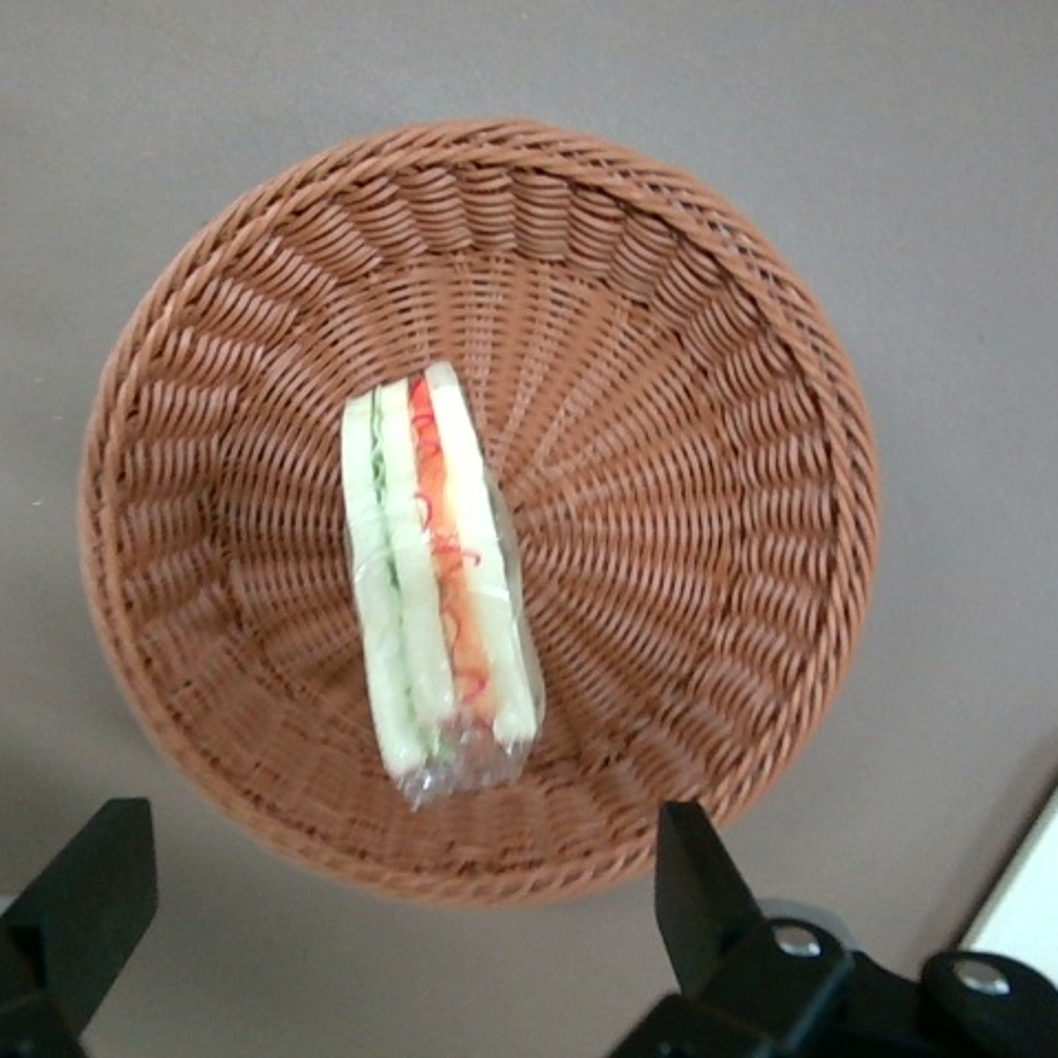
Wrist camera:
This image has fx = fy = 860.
Edge to edge, how wide is the round reddish-brown basket at <691, 508>, in centimeters? A rough figure will do. Just the number. 29
